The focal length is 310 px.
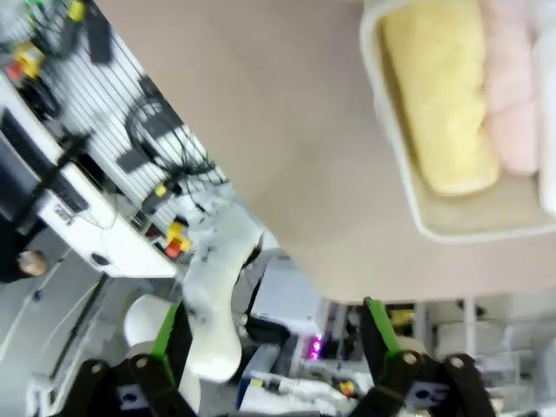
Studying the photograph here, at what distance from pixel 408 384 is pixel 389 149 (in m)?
0.330

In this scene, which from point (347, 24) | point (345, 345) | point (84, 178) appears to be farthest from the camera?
point (345, 345)

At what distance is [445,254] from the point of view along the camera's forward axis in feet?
1.580

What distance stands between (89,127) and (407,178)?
0.788m

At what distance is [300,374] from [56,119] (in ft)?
6.432

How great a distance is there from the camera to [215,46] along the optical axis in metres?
0.328

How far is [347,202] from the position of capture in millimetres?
461

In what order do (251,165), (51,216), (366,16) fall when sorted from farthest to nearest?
(51,216), (251,165), (366,16)

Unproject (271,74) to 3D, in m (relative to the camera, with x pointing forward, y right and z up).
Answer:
(0.340, -0.009, 0.163)

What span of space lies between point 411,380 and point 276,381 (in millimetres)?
2085

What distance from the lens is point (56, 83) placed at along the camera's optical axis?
0.608 metres

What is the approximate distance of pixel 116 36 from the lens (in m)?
0.493

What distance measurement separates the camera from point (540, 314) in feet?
6.795

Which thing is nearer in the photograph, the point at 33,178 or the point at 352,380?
the point at 33,178

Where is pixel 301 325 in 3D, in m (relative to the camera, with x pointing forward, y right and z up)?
(1.995, 0.152, -0.729)

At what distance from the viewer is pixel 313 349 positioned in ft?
6.495

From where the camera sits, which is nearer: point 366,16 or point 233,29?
point 366,16

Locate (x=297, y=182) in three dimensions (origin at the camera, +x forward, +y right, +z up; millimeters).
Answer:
(458, 27, 47)

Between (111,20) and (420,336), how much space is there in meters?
2.099

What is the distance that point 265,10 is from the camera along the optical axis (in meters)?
0.282

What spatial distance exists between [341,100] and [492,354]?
12.576 feet

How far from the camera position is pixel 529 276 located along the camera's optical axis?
45.6cm

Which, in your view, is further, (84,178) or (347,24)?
(84,178)
